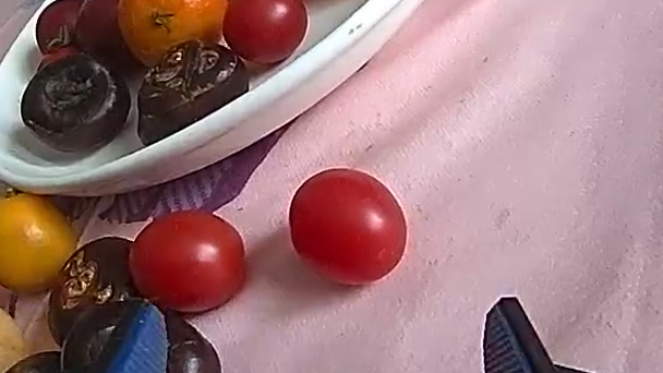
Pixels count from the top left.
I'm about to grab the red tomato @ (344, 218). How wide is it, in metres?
0.031 metres
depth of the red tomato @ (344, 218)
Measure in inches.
6.4 inches
